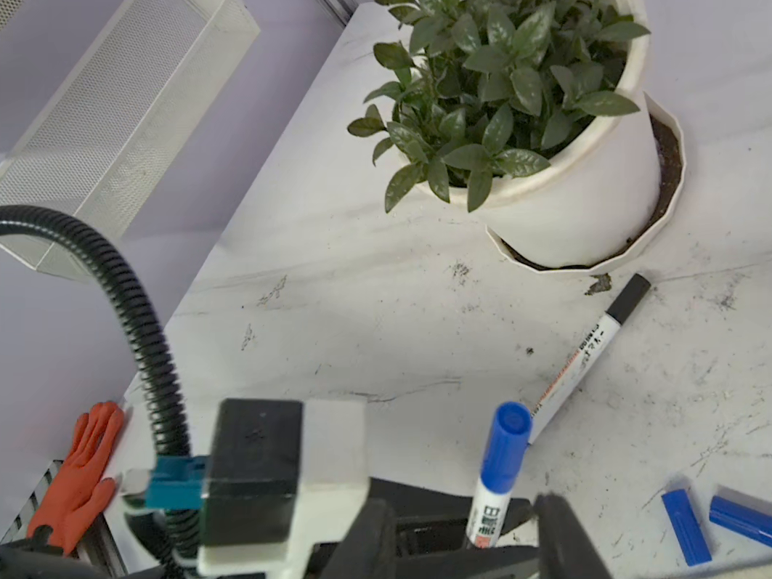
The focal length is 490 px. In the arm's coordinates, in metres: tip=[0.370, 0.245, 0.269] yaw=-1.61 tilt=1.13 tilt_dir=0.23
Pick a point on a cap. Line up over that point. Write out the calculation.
Cap: pixel (512, 421)
Going straight down, the gripper lands at: (671, 567)
Offset right in the image: about -0.011 m
Offset up in the image: about 0.034 m
Image right, in the arm's axes = (cos(yaw), sin(yaw)) = (cos(-1.61), sin(-1.61)) = (-0.039, -0.999)
Image up, in the arm's axes = (-sin(yaw), cos(yaw)) = (0.999, -0.039)
Move = offset right * image right + offset up * image up = -0.011 * (-0.039, -0.999) + 0.034 * (0.999, -0.039) = (0.034, 0.010) m
Target = tip + move = (0.370, 0.245) + (0.034, 0.010) = (0.404, 0.255) m
Length of the move = sqrt(0.034^2 + 0.010^2) = 0.035 m
Already lined up (within 0.02 m)? 0.035 >= 0.02, so no
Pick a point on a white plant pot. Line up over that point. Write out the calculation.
White plant pot: pixel (570, 212)
Going straight down, the gripper lands at: (671, 567)
Offset right in the image: about -0.002 m
Offset up in the image: about 0.171 m
Image right, in the arm's axes = (cos(yaw), sin(yaw)) = (cos(-1.61), sin(-1.61)) = (-0.039, -0.999)
Image up, in the arm's axes = (-sin(yaw), cos(yaw)) = (0.999, -0.039)
Move = offset right * image right + offset up * image up = -0.002 * (-0.039, -0.999) + 0.171 * (0.999, -0.039) = (0.171, -0.005) m
Target = tip + move = (0.370, 0.245) + (0.171, -0.005) = (0.541, 0.240) m
Length of the move = sqrt(0.171^2 + (-0.005)^2) = 0.171 m
Already lined up (within 0.02 m)? 0.171 >= 0.02, so no
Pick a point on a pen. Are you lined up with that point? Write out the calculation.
Pen: pixel (638, 285)
Going straight down, the gripper lands at: (671, 567)
Offset right in the image: about 0.019 m, after correcting for the viewing angle (in raw pixels, the point is left of the landing spot)
Offset up in the image: about 0.154 m
Image right, in the arm's axes = (cos(yaw), sin(yaw)) = (cos(-1.61), sin(-1.61)) = (-0.039, -0.999)
Image up, in the arm's axes = (-sin(yaw), cos(yaw)) = (0.999, -0.039)
Move = offset right * image right + offset up * image up = 0.019 * (-0.039, -0.999) + 0.154 * (0.999, -0.039) = (0.153, -0.025) m
Target = tip + move = (0.370, 0.245) + (0.153, -0.025) = (0.523, 0.220) m
Length of the move = sqrt(0.153^2 + (-0.025)^2) = 0.155 m
Lined up (within 0.02 m)? 0.155 >= 0.02, so no
